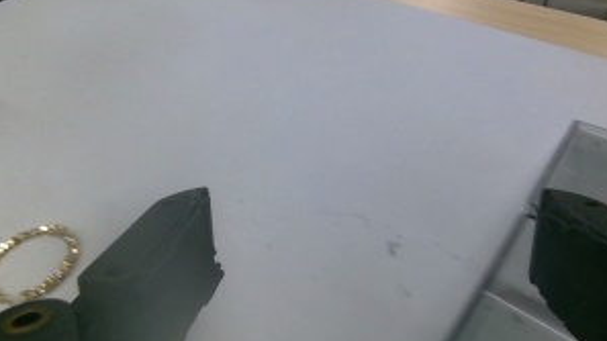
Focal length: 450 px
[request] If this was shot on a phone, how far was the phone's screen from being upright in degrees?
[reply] 44
